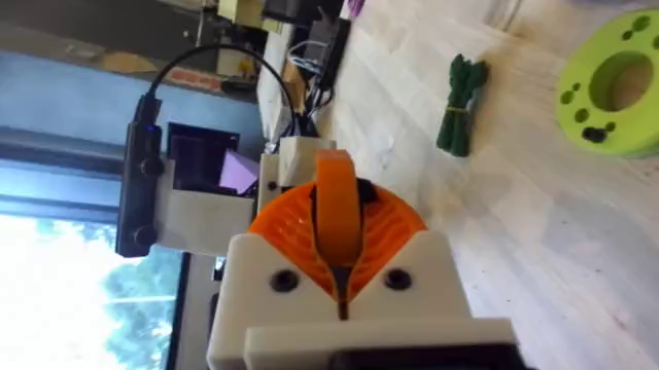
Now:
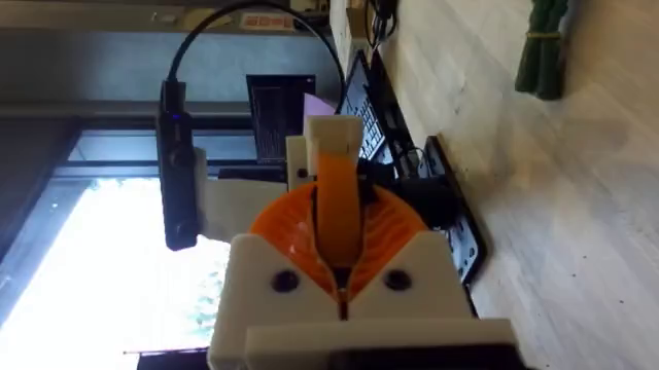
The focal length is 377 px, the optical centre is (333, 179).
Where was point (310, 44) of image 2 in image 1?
[236, 107]
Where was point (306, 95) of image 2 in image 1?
[228, 150]
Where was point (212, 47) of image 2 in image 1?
[133, 92]
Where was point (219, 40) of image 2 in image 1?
[142, 86]
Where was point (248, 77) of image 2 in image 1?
[170, 125]
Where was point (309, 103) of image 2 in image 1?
[230, 158]
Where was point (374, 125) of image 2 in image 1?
hidden
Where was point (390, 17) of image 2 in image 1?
[327, 91]
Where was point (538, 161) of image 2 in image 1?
[450, 205]
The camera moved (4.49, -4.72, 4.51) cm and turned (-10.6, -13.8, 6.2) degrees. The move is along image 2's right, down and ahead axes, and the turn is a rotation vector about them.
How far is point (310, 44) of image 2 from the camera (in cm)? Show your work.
Match in image 1: (236, 107)
Lens distortion: small
With the camera's turn undone = (236, 107) rotated by (10.6, 13.8, -6.2) degrees = (315, 41)
Shift in x = 315 − 310 = 5 px, too small to triangulate
Estimated depth ≈ 331.9 cm
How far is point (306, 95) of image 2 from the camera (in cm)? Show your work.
Match in image 1: (228, 150)
Lens distortion: small
With the camera's turn undone = (228, 150) rotated by (10.6, 13.8, -6.2) degrees = (314, 87)
Shift in x = 314 − 306 = 8 px, too small to triangulate
Estimated depth ≈ 225.0 cm
